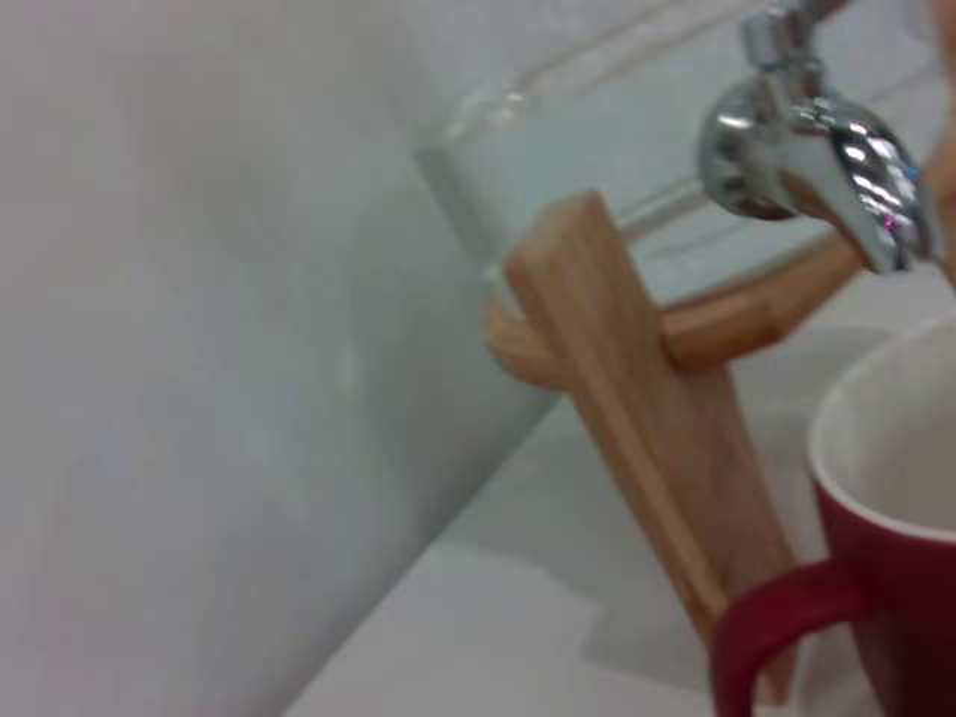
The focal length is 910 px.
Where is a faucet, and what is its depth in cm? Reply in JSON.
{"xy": [787, 150], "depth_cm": 19.1}
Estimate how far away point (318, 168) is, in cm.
39.0
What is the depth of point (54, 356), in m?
0.31
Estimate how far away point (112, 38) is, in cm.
33.0
